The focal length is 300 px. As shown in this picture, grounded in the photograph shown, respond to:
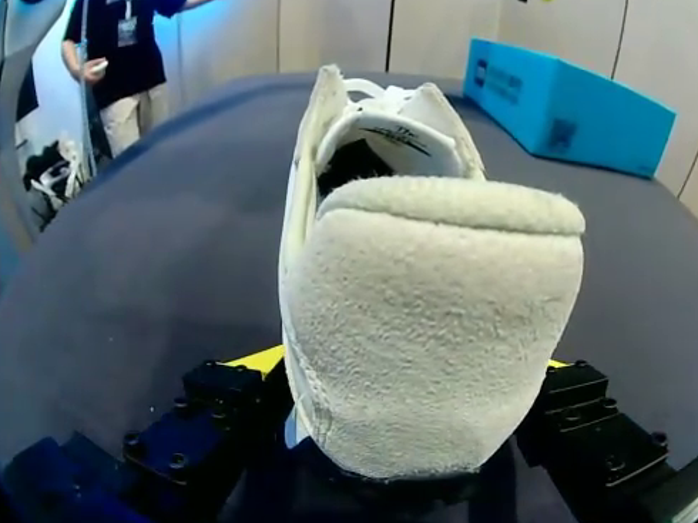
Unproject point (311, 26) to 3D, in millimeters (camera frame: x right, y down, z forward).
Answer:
(-284, -1347, 1350)

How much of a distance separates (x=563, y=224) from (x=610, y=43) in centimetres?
224.9

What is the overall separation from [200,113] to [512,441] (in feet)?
2.12

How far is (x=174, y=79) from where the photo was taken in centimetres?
147.2

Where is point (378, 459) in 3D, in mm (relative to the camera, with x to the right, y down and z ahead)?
(5, 51, 65)

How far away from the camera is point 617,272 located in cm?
17.2

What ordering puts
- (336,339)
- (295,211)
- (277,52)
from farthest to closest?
(277,52)
(295,211)
(336,339)

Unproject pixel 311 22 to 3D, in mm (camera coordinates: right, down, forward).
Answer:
(-285, -1366, 1329)

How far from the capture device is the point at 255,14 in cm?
134.2

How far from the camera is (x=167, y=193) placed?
269 mm

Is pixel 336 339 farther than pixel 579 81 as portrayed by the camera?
No

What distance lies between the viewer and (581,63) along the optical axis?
1.10 metres

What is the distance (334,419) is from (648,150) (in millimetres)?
577

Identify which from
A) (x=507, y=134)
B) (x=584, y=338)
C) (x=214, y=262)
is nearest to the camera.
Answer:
(x=584, y=338)

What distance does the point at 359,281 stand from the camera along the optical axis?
0.183ft

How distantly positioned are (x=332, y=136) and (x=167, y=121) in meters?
0.57

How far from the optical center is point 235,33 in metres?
1.40

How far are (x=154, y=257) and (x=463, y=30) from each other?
1.76 metres

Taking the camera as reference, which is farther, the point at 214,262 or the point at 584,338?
the point at 214,262

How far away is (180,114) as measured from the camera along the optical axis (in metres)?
0.50

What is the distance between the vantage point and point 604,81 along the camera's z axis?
22.8 cm

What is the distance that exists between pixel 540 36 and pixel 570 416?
6.490 feet
